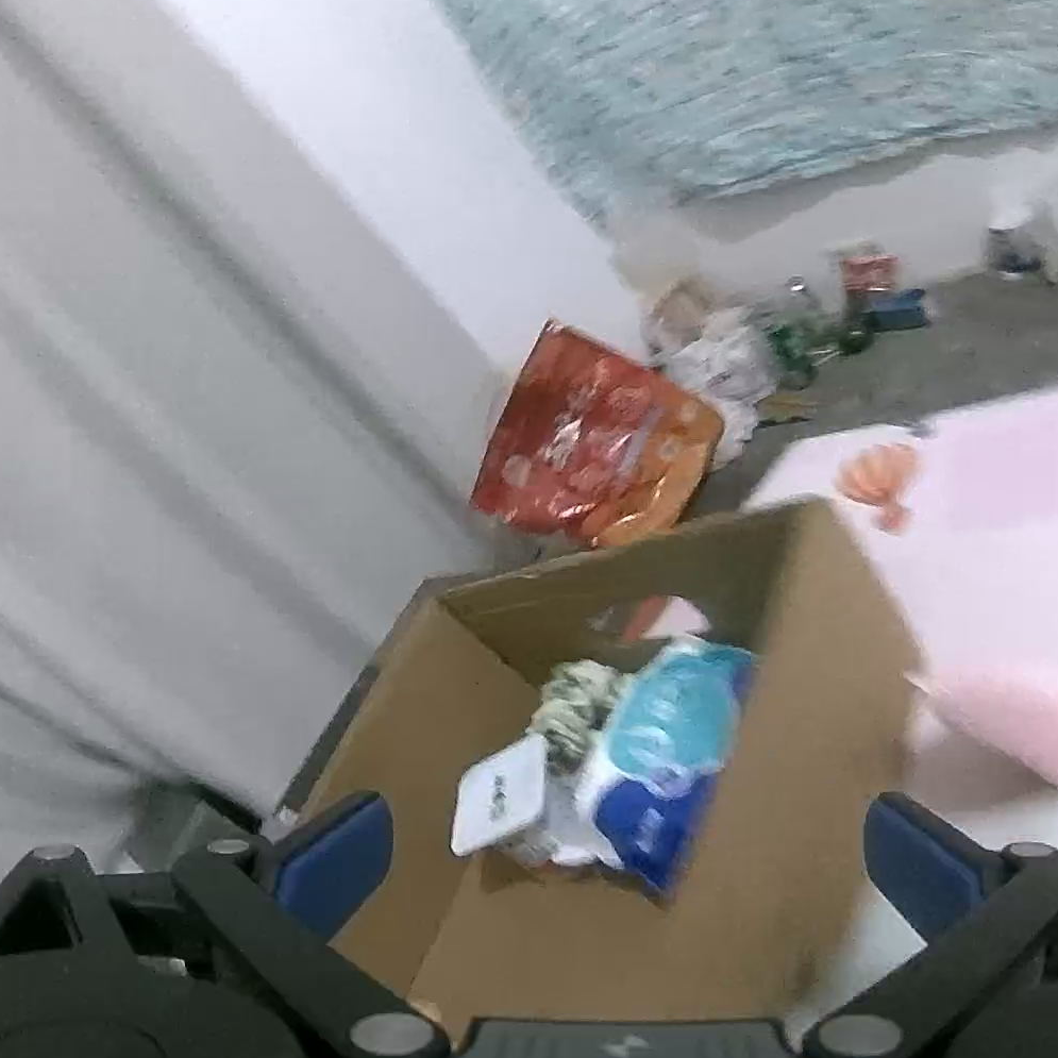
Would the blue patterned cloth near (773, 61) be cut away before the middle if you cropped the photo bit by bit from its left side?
no

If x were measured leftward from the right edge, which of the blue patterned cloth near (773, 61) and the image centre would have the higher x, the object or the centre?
the centre

